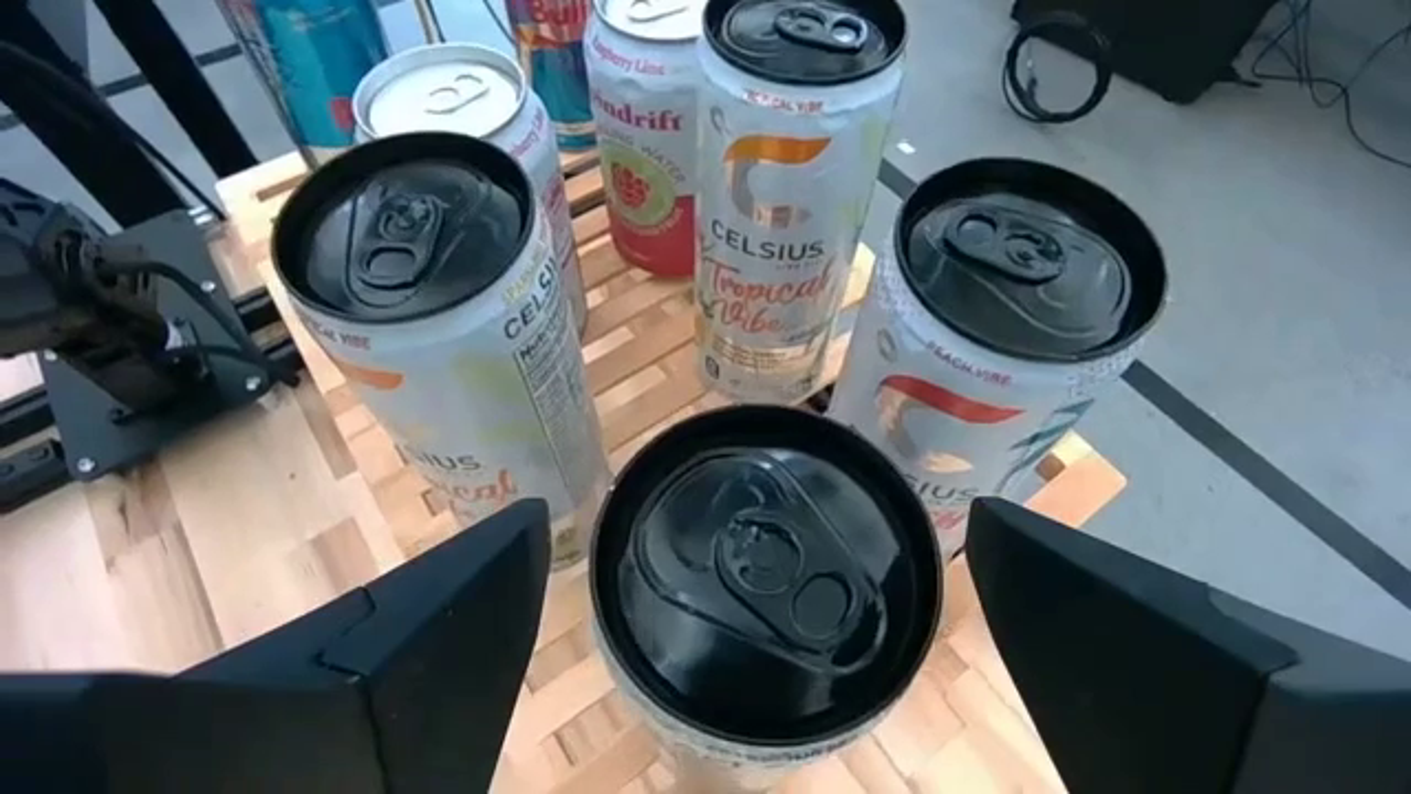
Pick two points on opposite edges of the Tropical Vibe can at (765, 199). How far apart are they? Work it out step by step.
Physical size: about 5.2 cm
Edge pixels: (696, 198), (868, 202)
Apparent size = sqrt((868 - 696)^2 + (202 - 198)^2) = 172 px
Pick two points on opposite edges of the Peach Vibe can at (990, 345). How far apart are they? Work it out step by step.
Physical size: about 5.3 cm
Edge pixels: (879, 260), (1082, 416)
Apparent size = sqrt((1082 - 879)^2 + (416 - 260)^2) = 256 px
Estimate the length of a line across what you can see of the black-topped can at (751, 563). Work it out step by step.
Physical size: about 5.3 cm
Edge pixels: (679, 422), (844, 744)
Apparent size = sqrt((844 - 679)^2 + (744 - 422)^2) = 362 px
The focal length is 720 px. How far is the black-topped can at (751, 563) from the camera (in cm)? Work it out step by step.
Distance = focal length * physical size / apparent size = 720 * 5.3 / 362 = 10.5 cm
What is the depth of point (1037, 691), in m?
0.088
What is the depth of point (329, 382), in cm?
31.2
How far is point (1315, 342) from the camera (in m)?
1.617
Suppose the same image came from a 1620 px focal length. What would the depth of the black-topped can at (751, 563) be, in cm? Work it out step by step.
Distance = focal length * physical size / apparent size = 1620 * 5.3 / 362 = 23.7 cm
